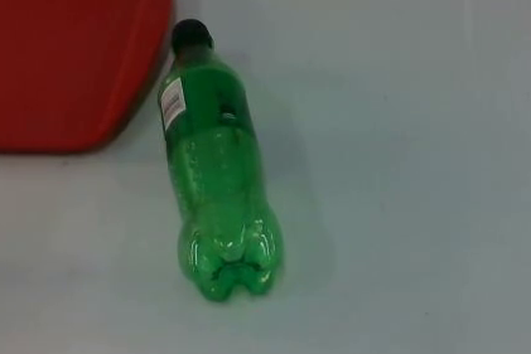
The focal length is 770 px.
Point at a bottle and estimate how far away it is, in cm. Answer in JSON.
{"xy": [230, 239], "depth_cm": 44.8}
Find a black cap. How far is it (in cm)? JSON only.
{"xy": [191, 32], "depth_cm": 58.0}
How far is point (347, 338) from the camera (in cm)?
45.7
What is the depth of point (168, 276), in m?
0.49
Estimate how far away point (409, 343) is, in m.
0.45
